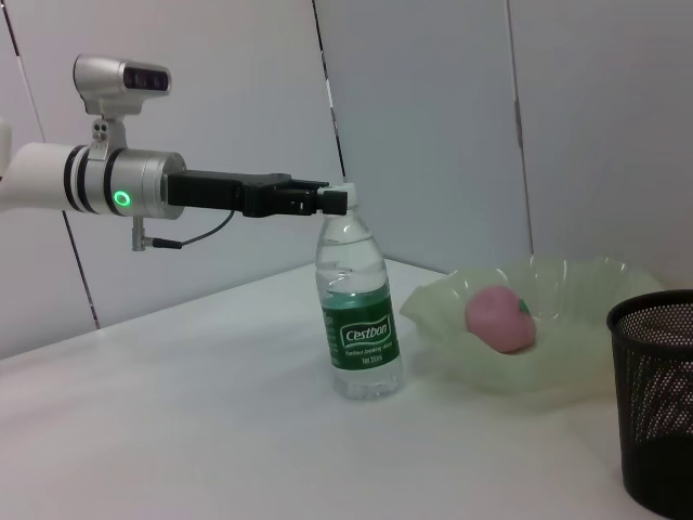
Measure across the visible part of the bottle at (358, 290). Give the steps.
Actual size ~ 5.7 cm
Edges: (320, 297), (388, 286)
Apparent size = sqrt((388 - 320)**2 + (297 - 286)**2) = 69 px
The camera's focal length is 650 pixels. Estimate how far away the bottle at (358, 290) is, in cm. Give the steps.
Depth = focal length * actual size / apparent size = 650 * 5.7 / 69 = 53.7 cm
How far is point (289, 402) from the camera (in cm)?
57.4
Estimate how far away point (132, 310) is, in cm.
90.9
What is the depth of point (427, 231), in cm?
86.4
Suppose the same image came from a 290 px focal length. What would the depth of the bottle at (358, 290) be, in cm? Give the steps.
Depth = focal length * actual size / apparent size = 290 * 5.7 / 69 = 24.0 cm
